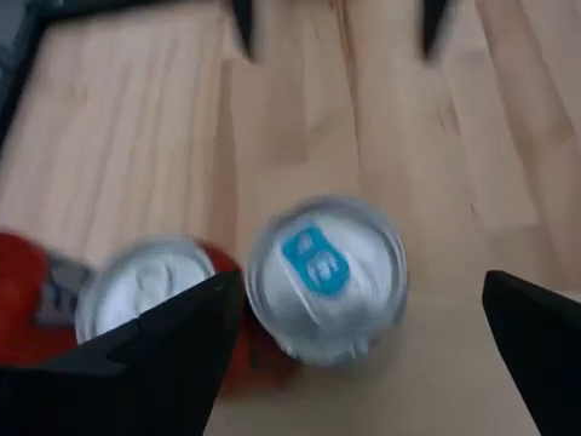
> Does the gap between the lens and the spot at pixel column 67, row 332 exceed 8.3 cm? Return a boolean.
True
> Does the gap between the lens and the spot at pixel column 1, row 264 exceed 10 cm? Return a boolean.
True
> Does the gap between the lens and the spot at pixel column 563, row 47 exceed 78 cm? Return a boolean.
False
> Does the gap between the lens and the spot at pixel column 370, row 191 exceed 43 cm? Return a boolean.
False
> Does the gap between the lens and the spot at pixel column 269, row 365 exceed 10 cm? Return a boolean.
True
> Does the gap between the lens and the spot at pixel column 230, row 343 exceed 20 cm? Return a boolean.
False
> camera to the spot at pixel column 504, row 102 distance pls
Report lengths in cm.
33.5
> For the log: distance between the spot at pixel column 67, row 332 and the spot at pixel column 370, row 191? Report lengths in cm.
23.3
